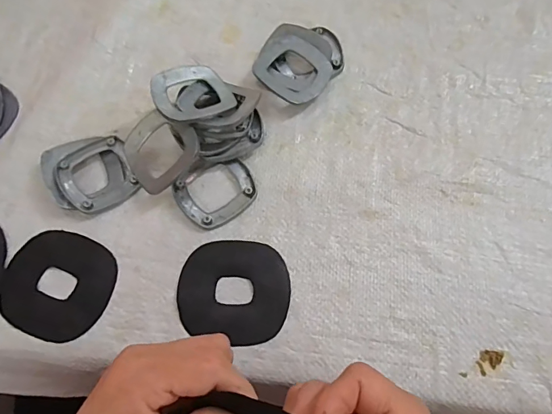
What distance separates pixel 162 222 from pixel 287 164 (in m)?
0.111

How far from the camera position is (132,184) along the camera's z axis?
1.164ft

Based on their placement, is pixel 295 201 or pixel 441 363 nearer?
pixel 441 363

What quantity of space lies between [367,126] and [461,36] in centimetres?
13.5

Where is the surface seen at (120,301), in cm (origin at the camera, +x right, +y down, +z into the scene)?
(-11.6, 7.0, 32.5)

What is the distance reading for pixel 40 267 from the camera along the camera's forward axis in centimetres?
33.5

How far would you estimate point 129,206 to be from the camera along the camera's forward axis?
353mm

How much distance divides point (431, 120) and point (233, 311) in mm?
233

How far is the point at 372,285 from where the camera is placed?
330 mm

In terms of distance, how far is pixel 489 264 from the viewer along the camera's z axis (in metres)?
0.333

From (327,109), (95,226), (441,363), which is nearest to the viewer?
(441,363)

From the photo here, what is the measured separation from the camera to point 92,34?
40.5 centimetres

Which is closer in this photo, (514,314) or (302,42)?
(514,314)

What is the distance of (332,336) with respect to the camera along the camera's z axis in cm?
31.6

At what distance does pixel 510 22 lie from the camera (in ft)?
1.361

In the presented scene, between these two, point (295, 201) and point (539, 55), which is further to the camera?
point (539, 55)

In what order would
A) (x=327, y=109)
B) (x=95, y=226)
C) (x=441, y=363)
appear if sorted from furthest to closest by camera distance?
1. (x=327, y=109)
2. (x=95, y=226)
3. (x=441, y=363)

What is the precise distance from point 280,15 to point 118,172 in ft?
0.710

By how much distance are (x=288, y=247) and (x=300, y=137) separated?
98mm

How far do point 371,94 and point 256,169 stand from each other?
0.124m

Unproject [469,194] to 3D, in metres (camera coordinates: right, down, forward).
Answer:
(0.156, -0.010, 0.353)

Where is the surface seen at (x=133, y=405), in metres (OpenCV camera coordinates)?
(-0.062, 0.087, 0.191)

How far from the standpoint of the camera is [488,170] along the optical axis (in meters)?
0.358
